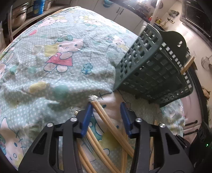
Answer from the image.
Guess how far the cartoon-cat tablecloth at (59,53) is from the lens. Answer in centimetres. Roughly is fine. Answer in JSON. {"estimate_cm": 14}
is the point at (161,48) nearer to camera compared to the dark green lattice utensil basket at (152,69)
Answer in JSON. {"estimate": false}
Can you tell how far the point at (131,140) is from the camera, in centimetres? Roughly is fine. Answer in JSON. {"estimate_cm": 12}
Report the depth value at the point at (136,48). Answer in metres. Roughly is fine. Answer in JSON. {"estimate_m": 0.12}
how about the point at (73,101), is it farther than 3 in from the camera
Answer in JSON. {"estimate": true}
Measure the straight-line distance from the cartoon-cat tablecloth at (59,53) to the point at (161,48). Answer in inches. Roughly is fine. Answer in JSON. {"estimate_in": 8}
